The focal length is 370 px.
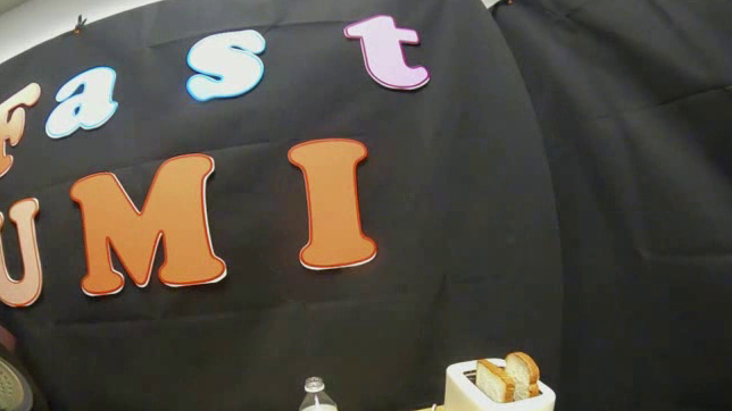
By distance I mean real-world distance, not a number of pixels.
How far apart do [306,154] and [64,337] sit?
2.543 ft

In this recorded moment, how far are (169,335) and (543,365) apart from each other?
936 millimetres

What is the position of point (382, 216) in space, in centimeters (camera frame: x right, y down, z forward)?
(3.5, 2.5, 77.3)

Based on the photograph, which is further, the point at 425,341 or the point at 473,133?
the point at 473,133

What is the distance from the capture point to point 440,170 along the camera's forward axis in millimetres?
813

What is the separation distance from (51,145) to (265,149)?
1.907 feet

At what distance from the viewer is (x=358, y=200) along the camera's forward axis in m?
0.769

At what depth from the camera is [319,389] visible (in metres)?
0.466

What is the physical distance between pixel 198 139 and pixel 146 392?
2.219 feet

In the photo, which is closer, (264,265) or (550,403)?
(550,403)

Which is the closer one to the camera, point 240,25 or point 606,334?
point 606,334

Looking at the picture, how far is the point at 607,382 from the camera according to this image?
0.631 meters

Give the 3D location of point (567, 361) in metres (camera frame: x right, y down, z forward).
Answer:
(0.536, 0.414, 0.750)

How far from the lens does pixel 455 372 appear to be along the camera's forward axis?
52.5cm

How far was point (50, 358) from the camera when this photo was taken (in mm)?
584

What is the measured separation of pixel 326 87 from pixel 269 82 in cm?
12.9

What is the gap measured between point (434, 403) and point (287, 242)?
552 millimetres

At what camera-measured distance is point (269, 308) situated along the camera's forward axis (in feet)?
2.305

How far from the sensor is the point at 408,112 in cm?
82.4

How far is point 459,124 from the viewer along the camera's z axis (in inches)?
33.24

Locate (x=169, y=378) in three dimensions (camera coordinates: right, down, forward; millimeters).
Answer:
(-440, 423, 637)
